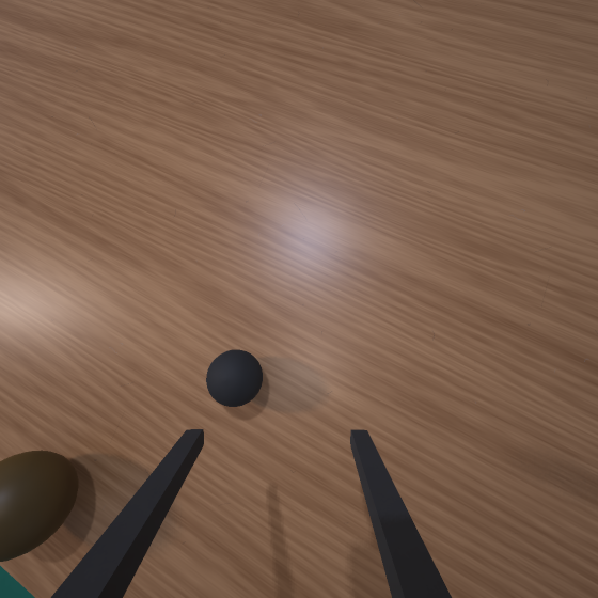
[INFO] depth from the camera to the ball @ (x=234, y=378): 21cm.
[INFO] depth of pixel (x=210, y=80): 32cm.
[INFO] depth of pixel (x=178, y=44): 34cm.
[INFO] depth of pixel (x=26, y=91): 35cm.
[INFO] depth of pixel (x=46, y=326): 28cm.
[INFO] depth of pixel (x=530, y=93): 27cm.
